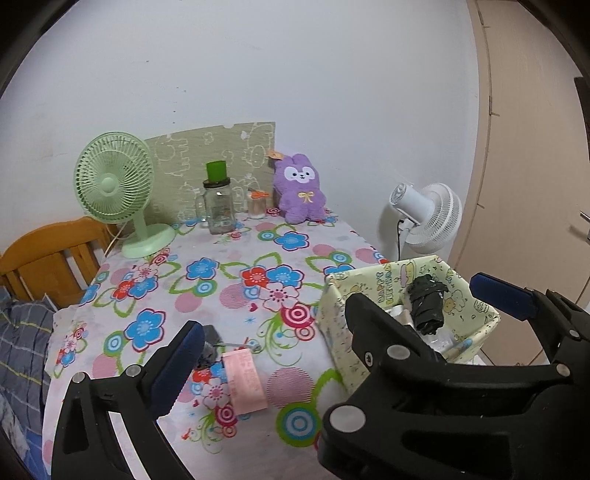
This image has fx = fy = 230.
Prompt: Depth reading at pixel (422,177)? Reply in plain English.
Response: From where the picture was taken, pixel (422,177) is about 87.5cm away.

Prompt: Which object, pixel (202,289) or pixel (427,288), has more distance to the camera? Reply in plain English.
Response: Measured from the camera, the farther of pixel (202,289) and pixel (427,288) is pixel (202,289).

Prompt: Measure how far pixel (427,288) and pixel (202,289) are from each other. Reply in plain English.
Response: The estimated distance from pixel (202,289) to pixel (427,288) is 37.5cm.

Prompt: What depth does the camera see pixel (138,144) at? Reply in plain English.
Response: Seen from the camera, pixel (138,144) lies at a depth of 34.3cm.

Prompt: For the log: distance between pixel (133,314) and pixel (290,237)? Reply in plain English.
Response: The segment joining pixel (133,314) and pixel (290,237) has a length of 40.0cm.

